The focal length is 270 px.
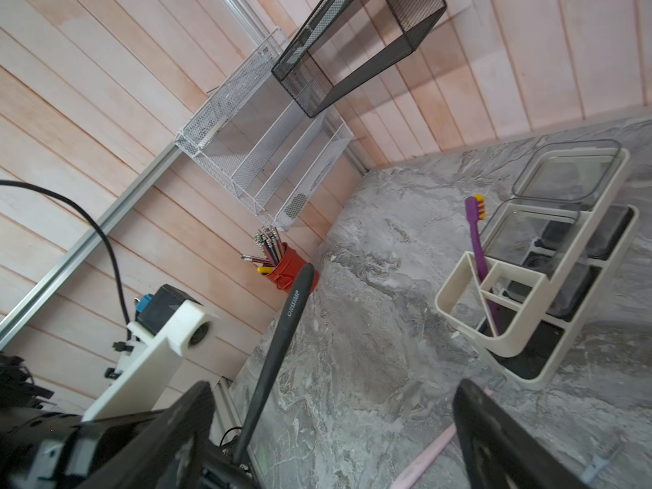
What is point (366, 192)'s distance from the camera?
825mm

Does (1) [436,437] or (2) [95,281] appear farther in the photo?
(2) [95,281]

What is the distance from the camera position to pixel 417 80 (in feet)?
1.989

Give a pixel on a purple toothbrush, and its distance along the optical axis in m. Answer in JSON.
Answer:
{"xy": [477, 240], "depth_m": 0.280}

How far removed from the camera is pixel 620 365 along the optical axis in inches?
9.98

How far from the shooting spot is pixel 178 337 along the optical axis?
19.5 cm

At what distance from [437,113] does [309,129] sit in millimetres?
317

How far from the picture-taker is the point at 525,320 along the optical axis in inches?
9.51

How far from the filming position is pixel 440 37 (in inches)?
20.09

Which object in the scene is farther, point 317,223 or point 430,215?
point 317,223

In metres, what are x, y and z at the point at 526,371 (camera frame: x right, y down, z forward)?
(0.219, 0.129, 0.291)

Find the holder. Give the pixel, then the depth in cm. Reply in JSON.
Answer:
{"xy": [449, 281], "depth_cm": 30.3}

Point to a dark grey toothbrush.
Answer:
[282,335]

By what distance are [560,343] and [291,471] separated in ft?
1.393

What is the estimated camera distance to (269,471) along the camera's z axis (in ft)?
1.581

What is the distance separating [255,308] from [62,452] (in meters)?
0.635

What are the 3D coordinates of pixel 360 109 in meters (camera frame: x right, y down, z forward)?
(0.103, -0.371, 0.795)

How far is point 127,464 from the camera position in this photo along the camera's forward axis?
0.194 feet

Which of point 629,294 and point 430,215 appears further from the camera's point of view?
point 430,215

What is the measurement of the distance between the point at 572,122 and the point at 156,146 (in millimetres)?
843
